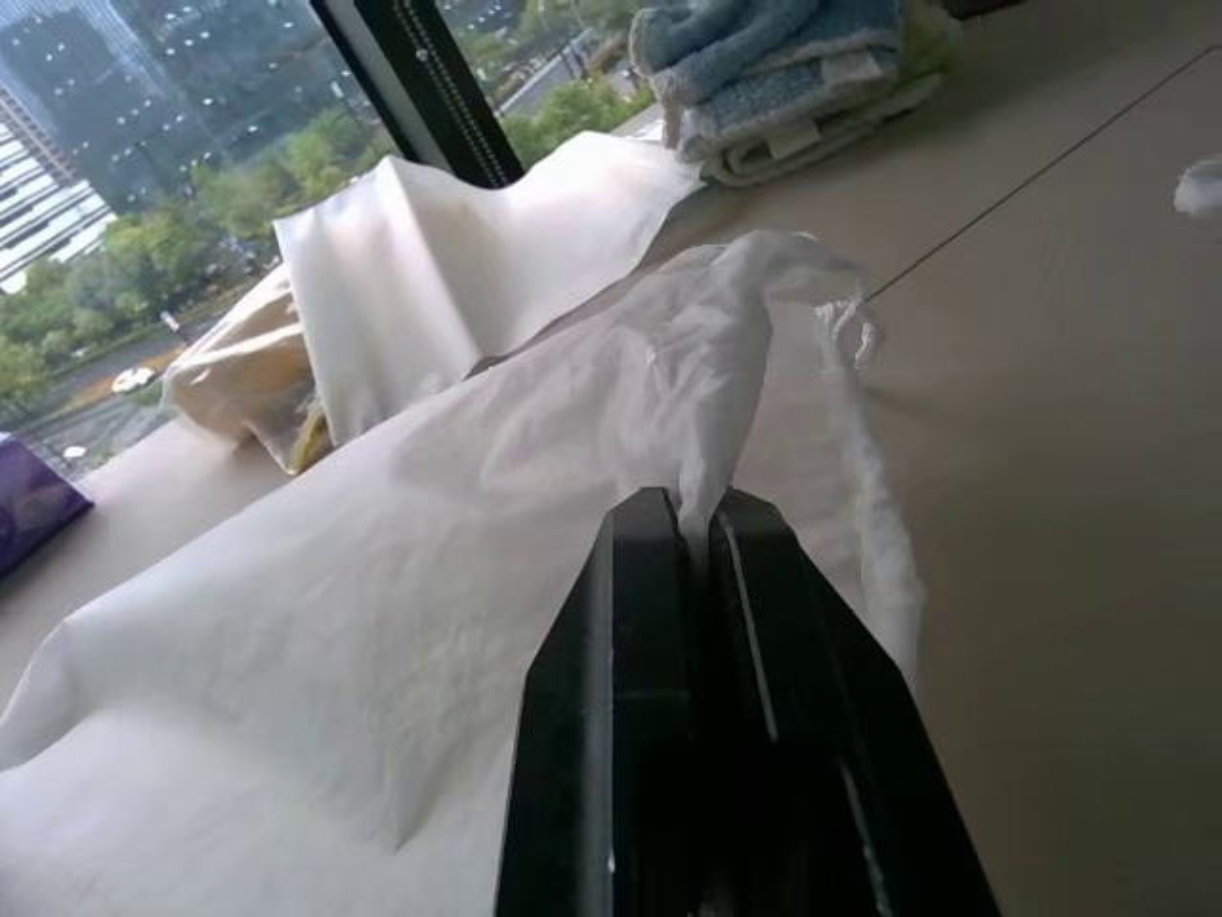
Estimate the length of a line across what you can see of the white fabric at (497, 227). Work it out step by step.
Physical size ≈ 22.1 cm
Endpoints: (306, 335), (649, 143)
Size in the image = √((649 − 306)² + (335 − 143)²) = 393 px
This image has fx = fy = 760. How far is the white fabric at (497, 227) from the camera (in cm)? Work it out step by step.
Distance from the camera = focal length × physical size ÷ size in the image = 760 × 22.1 ÷ 393 = 42.7 cm
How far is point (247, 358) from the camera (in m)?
0.401
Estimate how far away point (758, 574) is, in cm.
7.1
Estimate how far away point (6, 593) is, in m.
0.434
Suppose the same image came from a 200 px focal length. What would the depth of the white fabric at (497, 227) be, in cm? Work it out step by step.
Distance from the camera = focal length × physical size ÷ size in the image = 200 × 22.1 ÷ 393 = 11.2 cm
